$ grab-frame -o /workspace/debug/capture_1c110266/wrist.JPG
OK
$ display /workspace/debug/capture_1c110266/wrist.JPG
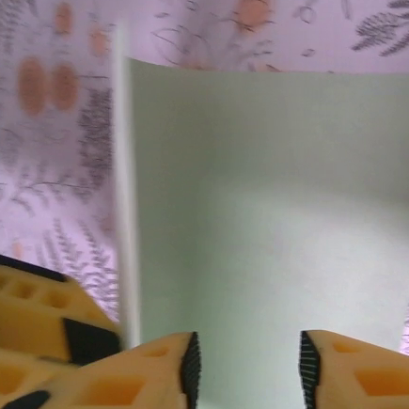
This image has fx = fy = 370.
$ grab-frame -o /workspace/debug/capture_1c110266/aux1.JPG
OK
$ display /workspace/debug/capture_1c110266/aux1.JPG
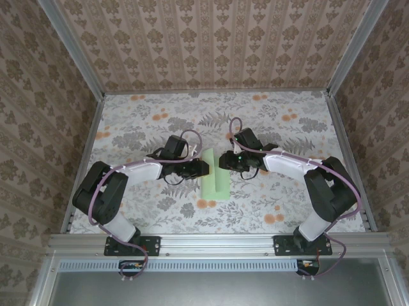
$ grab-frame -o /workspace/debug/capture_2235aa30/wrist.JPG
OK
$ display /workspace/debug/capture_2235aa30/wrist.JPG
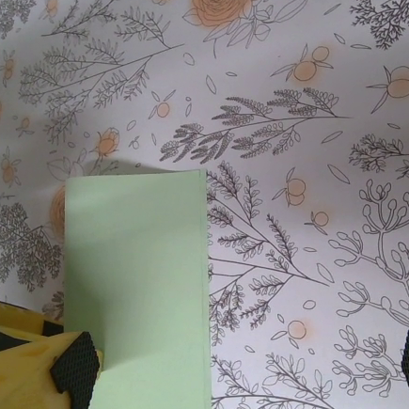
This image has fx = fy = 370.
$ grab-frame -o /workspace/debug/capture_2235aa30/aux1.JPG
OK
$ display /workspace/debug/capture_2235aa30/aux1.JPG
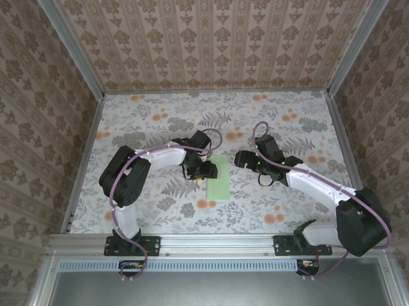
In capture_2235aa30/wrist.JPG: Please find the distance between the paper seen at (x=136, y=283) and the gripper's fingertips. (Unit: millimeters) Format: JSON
{"estimate_mm": 145}
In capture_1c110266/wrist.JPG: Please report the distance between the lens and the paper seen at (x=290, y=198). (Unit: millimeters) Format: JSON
{"estimate_mm": 148}
